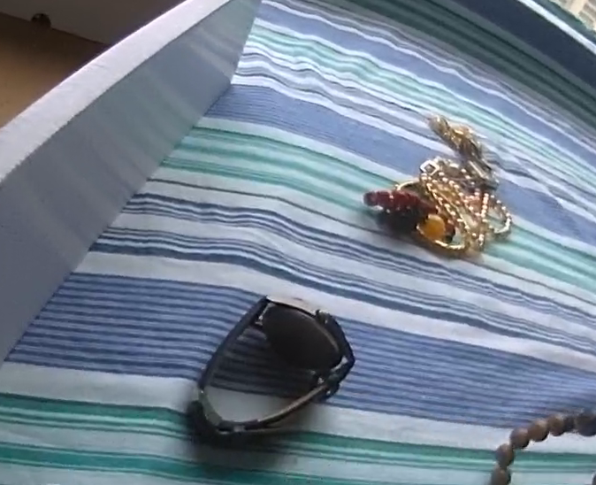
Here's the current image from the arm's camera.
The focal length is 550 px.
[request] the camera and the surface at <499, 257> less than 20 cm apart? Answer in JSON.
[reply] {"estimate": false}
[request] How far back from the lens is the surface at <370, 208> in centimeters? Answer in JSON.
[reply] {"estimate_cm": 35.7}
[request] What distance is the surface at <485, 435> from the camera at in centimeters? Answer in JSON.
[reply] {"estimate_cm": 26.9}
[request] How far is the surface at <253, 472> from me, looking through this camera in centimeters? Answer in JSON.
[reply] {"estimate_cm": 20.3}
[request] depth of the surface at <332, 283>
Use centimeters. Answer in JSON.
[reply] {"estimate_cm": 29.4}
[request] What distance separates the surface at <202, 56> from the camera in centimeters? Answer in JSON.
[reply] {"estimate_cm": 27.5}
